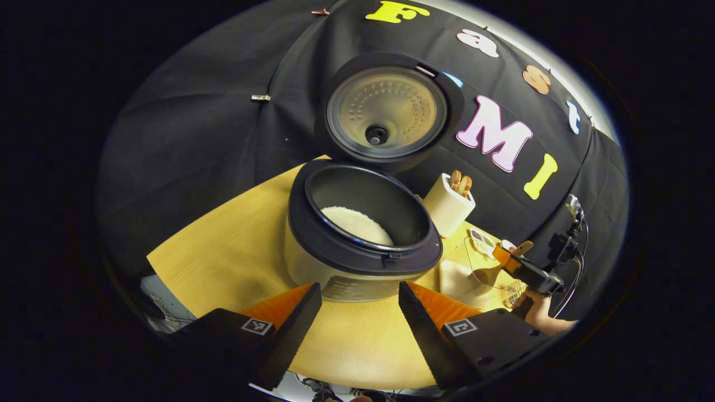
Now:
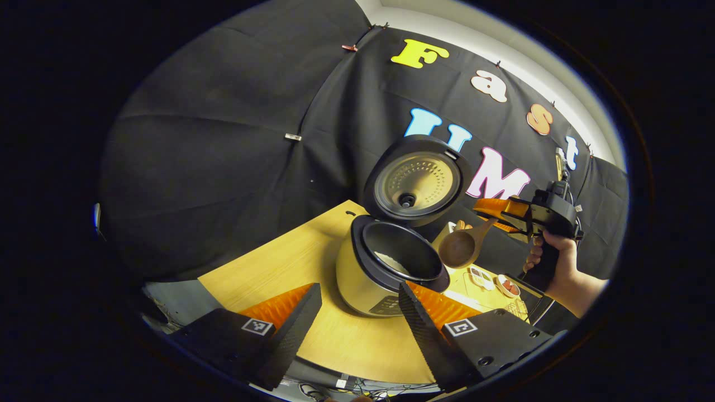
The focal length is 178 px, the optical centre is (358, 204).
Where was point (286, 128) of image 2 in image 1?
[253, 90]
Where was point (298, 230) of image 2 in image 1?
[256, 189]
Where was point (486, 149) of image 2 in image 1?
[480, 98]
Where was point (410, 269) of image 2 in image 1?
[389, 229]
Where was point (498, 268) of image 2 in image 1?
[502, 231]
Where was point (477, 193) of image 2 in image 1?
[473, 143]
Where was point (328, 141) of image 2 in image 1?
[299, 96]
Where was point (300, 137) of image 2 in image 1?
[269, 96]
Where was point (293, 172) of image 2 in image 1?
[265, 134]
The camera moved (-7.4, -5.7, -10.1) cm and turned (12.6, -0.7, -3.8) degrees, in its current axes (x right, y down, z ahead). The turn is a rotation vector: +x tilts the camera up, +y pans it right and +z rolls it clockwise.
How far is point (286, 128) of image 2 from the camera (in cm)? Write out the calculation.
Match in image 1: (253, 90)
Lens distortion: too large to triangulate
Depth by eye ≈ 75.2 cm
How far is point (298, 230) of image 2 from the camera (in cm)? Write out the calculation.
Match in image 1: (256, 189)
Lens distortion: too large to triangulate
Depth by eye ≈ 51.0 cm
